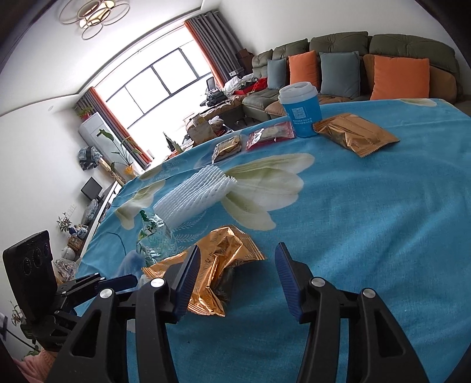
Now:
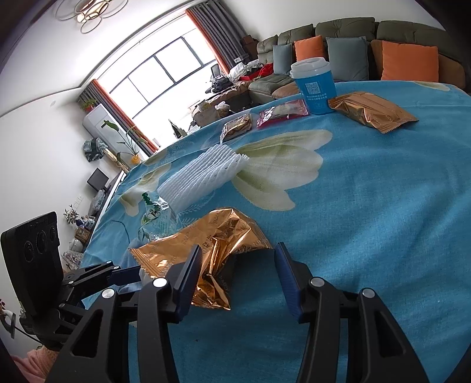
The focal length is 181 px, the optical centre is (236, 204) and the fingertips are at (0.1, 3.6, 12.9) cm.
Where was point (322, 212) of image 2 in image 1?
[299, 232]
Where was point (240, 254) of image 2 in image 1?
[234, 267]
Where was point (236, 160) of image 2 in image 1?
[225, 183]
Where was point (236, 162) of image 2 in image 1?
[225, 184]
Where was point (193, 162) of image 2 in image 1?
[186, 182]
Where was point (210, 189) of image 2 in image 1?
[201, 209]
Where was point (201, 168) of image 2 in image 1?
[193, 188]
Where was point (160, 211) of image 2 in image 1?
[156, 228]
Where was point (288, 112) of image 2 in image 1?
[276, 135]
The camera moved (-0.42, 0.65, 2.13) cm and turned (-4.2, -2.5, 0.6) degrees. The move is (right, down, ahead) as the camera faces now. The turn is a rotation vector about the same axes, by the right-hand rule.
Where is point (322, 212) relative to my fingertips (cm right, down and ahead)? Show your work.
Same point in image 1: (299, 232)
Lens distortion: too large to triangulate
Depth by eye ≈ 12.6 cm
Right of the camera ≈ 6.4 cm
Down from the camera ≈ 0.7 cm
Offset = (right, down, depth) - fingertips = (6.4, 0.7, 12.6) - (0.1, 3.6, 12.9) = (6.3, -2.9, -0.3) cm
Between the fingers? no
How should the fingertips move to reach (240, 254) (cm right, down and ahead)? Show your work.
Same point in image 1: (234, 267)
Lens distortion: small
With the camera's turn undone = (234, 267) rotated by (4.2, 2.5, -0.6) degrees = (242, 252)
Disparity in x = 242 - 240 = 2 px, too small to triangulate
Depth by eye ≈ 13.8 cm
Right of the camera = (x - centre x) * depth / focal length = (240 - 236) * 13.8 / 181 = 0.3 cm
Down from the camera = (y - centre y) * depth / focal length = (254 - 204) * 13.8 / 181 = 3.8 cm
Offset = (right, down, depth) - fingertips = (0.3, 3.8, 13.8) - (0.1, 3.6, 12.9) = (0.2, 0.2, 0.9) cm
Between the fingers? maybe
